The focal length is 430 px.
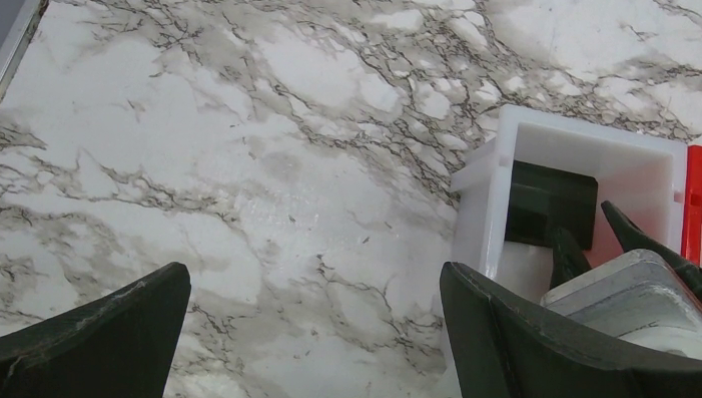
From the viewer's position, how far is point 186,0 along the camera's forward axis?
0.326m

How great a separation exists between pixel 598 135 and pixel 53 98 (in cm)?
36.2

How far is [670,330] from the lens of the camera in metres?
0.160

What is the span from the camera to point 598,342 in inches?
3.13

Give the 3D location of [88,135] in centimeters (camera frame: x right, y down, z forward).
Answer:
(-18.5, -4.5, 30.1)

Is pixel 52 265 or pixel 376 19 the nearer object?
pixel 52 265

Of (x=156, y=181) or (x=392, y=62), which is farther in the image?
(x=392, y=62)

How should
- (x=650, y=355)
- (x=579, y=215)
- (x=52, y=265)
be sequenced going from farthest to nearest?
(x=579, y=215) > (x=52, y=265) > (x=650, y=355)

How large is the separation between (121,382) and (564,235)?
0.264 meters

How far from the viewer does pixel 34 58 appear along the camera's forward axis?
0.304m

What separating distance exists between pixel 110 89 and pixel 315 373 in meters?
0.249

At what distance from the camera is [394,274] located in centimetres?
31.4

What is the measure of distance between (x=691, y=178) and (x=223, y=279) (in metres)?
0.304

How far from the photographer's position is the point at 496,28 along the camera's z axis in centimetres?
35.6

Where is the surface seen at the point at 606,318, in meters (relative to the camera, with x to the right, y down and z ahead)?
(0.108, 0.050, 0.183)

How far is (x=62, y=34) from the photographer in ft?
1.016

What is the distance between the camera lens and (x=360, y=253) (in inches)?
12.32
